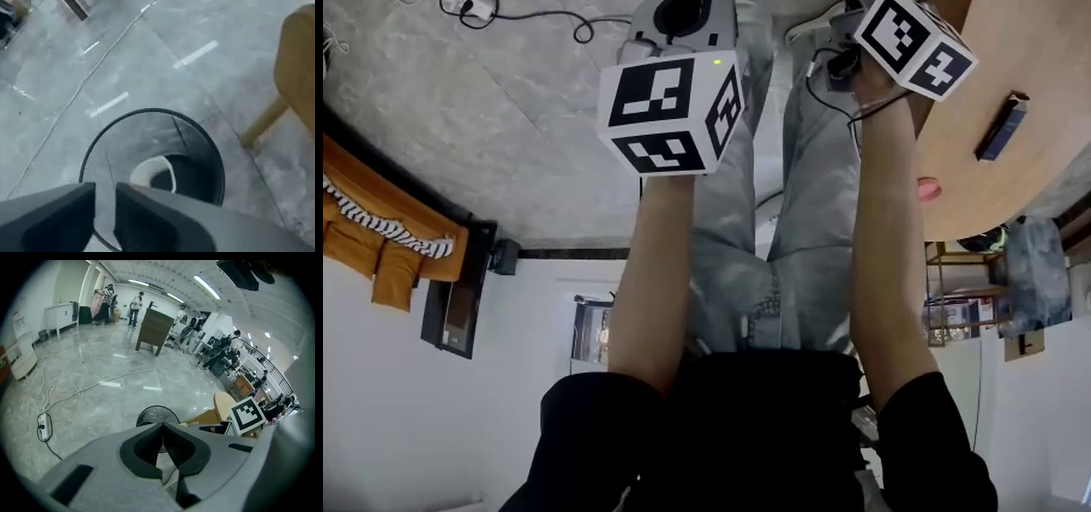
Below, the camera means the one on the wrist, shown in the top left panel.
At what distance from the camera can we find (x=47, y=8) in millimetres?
1803

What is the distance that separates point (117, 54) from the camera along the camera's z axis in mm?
783

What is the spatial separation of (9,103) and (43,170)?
0.839 m

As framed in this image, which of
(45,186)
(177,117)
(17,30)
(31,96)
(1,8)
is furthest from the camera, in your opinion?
(17,30)

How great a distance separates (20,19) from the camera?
2.238 metres

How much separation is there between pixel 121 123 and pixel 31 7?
4000 millimetres

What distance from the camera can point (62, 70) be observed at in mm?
909

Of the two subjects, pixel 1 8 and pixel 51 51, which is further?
pixel 1 8

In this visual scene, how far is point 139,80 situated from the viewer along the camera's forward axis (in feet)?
2.209

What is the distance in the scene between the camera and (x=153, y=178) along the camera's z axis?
0.493 m

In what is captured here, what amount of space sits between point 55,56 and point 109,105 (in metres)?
0.757

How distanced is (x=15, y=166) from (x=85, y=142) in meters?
0.493

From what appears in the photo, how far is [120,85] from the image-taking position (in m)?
0.695

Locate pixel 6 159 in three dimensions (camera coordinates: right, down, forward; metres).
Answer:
(-0.864, 0.235, 0.764)

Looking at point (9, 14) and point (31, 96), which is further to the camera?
point (9, 14)

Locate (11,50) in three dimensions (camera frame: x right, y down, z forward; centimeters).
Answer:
(-193.9, -101.1, 163.6)

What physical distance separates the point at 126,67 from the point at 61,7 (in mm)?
1681

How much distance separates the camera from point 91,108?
69.7 centimetres

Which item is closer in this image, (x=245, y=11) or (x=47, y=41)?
(x=245, y=11)

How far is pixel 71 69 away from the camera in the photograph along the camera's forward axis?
875mm

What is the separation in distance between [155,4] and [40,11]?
2410 mm

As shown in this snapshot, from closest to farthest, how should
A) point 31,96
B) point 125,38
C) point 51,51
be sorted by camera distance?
1. point 125,38
2. point 31,96
3. point 51,51

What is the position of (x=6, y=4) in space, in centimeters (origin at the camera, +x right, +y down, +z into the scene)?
(-227.9, -191.3, 159.1)
